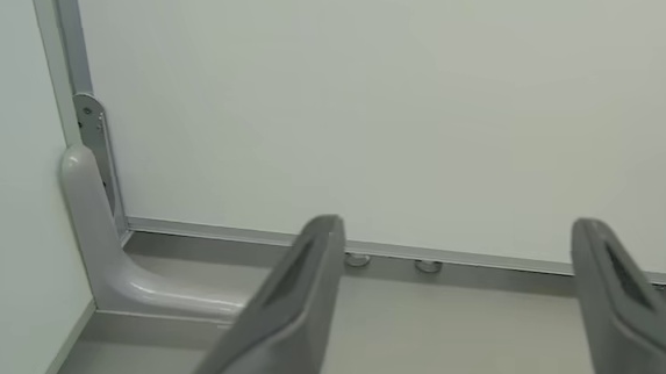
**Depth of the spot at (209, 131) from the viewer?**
around 0.654 meters

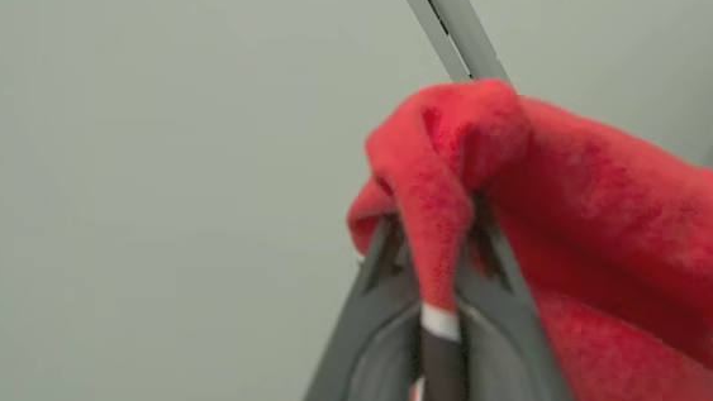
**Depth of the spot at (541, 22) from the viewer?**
around 0.781 meters

